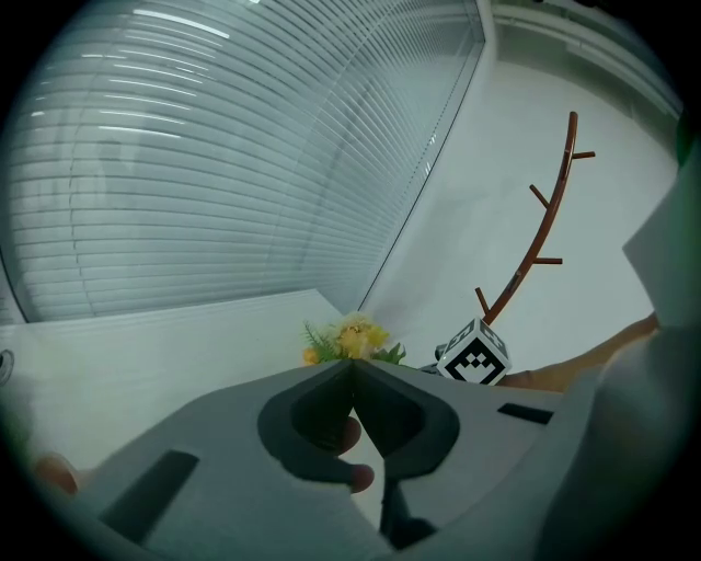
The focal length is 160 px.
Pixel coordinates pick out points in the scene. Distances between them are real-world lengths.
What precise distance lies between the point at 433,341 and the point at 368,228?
0.653 m

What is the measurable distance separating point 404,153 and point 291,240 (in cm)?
46.0

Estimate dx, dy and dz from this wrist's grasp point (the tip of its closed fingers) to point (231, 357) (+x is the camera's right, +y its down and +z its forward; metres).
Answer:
(-0.194, 0.070, 0.102)

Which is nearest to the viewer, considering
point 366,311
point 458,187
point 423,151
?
point 423,151

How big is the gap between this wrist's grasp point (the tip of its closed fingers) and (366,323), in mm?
175

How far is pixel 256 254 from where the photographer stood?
313 millimetres

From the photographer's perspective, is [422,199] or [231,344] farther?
[422,199]

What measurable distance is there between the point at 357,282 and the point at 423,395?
0.665 metres

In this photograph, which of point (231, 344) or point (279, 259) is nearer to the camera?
point (231, 344)

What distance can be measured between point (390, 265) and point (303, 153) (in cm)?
64.7

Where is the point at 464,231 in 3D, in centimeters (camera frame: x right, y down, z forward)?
(50.5, -20.9, 63.5)

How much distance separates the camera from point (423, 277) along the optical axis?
75.3 cm

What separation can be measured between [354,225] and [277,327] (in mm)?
355

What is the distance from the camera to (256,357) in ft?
0.771

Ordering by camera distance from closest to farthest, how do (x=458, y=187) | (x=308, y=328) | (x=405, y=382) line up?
(x=405, y=382), (x=308, y=328), (x=458, y=187)

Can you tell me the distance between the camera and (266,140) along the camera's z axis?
0.203m

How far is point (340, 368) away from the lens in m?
0.091

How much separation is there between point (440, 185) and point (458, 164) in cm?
13.5

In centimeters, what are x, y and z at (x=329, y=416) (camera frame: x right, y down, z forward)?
(-1.2, 7.6, 7.5)

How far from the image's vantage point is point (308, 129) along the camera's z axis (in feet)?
0.771

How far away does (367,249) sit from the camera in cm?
62.6

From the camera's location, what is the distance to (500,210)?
54.8cm

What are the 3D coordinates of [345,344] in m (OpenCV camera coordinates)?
(-0.009, 0.108, 0.260)

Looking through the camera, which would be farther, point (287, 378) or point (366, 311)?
point (366, 311)

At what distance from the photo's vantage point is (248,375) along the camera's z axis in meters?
0.202

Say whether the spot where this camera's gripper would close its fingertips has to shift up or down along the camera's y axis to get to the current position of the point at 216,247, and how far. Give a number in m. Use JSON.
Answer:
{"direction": "up", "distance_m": 0.109}

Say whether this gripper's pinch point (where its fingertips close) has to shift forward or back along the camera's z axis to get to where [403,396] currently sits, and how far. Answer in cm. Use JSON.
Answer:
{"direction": "back", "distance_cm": 4.9}
